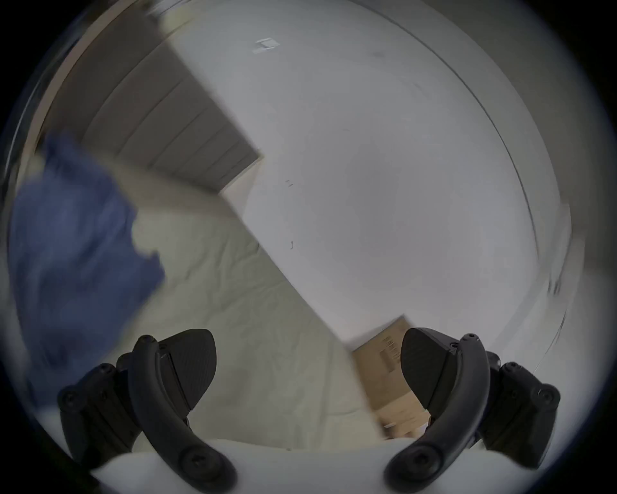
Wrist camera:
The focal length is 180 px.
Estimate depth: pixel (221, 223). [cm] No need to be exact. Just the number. 83
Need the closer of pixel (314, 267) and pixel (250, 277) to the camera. pixel (250, 277)
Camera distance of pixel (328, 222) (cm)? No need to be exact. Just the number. 115
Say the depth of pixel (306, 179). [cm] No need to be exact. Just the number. 112
